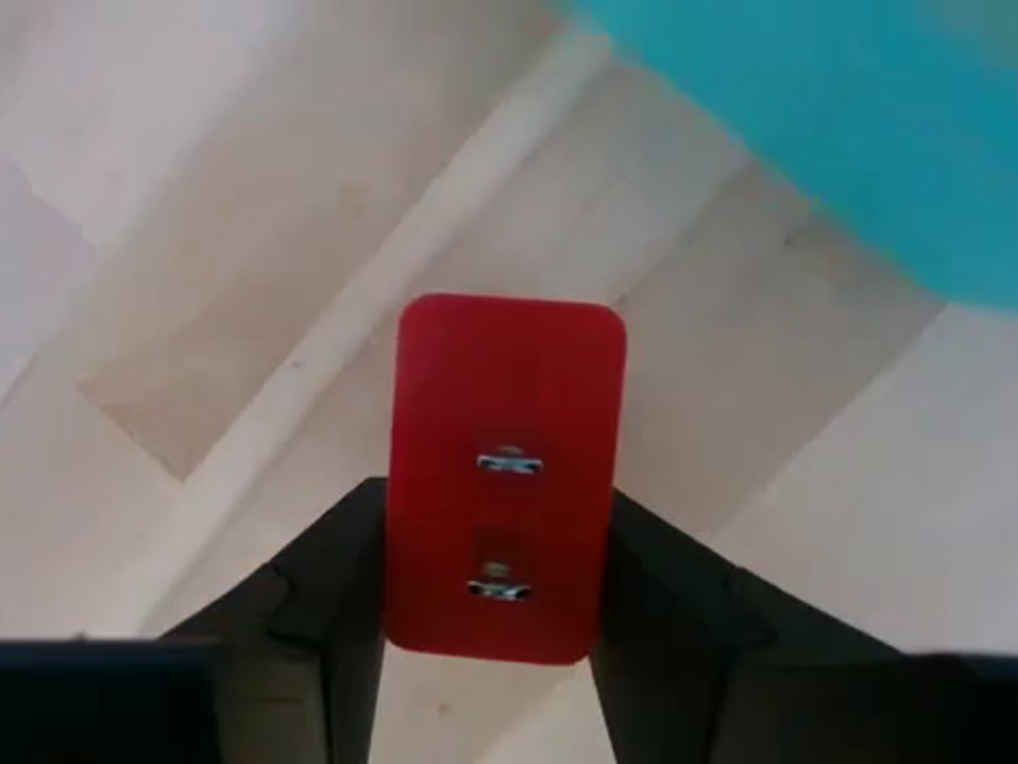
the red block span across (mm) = 27
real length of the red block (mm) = 46
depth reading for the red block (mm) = 84
